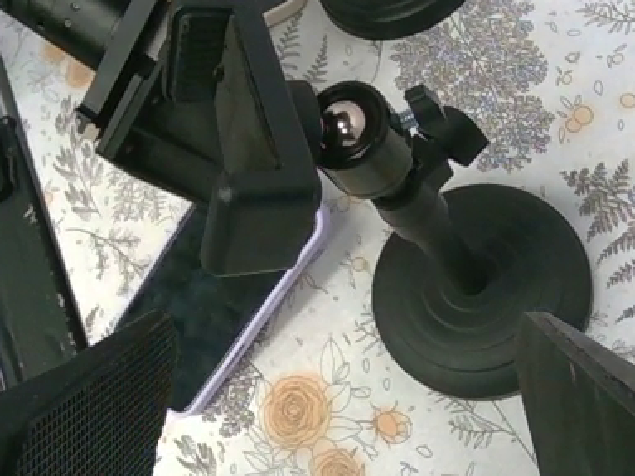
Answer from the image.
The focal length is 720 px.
Query: Is pixel (290, 325) in front of pixel (567, 320), as seen from the camera?
(1) No
(2) Yes
Result: 1
Query: Guess how far pixel (131, 211) is from the lens.
(1) 4.7 inches
(2) 19.0 inches
(3) 9.5 inches
(4) 38.1 inches
Result: 2
Query: Tell me the distance from the viewpoint to pixel (556, 446).
(1) 4.8 inches
(2) 2.3 inches
(3) 1.1 inches
(4) 0.6 inches
Result: 1
Query: Which is the far one, pixel (523, 206) or pixel (259, 93)?
(1) pixel (523, 206)
(2) pixel (259, 93)
Result: 1
Query: Checking: how far is pixel (544, 458) from my camera right now?
(1) 2.8 inches
(2) 0.8 inches
(3) 5.1 inches
(4) 1.5 inches
Result: 3
